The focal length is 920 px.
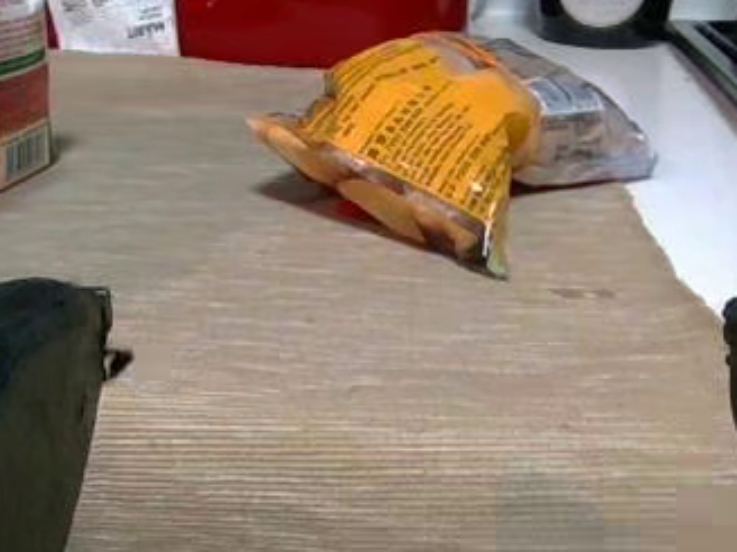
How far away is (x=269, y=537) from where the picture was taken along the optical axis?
0.587 feet

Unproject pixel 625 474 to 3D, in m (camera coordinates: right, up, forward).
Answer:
(0.046, -0.036, 0.170)

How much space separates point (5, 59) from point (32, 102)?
0.071 feet

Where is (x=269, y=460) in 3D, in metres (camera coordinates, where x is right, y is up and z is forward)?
(-0.019, -0.035, 0.178)

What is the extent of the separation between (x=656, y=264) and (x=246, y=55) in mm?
322

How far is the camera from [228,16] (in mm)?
505

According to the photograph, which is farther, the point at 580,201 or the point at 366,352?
the point at 580,201

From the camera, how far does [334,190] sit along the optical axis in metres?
0.278

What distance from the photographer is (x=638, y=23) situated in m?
0.579

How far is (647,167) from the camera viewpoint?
332 millimetres

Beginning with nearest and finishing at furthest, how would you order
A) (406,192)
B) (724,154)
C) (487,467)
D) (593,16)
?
(487,467) → (406,192) → (724,154) → (593,16)

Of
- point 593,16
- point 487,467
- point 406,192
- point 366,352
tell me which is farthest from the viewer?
point 593,16

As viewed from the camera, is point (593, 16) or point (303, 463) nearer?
point (303, 463)

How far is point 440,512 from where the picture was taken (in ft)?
0.568

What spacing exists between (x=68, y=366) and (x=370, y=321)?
13.5 centimetres

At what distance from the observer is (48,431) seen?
0.269 ft

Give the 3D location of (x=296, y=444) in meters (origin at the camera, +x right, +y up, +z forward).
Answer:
(-0.014, -0.032, 0.178)

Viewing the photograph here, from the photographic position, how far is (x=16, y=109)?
0.308 m

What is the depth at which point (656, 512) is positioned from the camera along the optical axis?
0.168 meters

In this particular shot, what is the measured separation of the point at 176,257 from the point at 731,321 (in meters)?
0.179

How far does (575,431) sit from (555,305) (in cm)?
5.7

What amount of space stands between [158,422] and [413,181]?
0.354 feet

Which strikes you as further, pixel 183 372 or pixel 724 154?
pixel 724 154
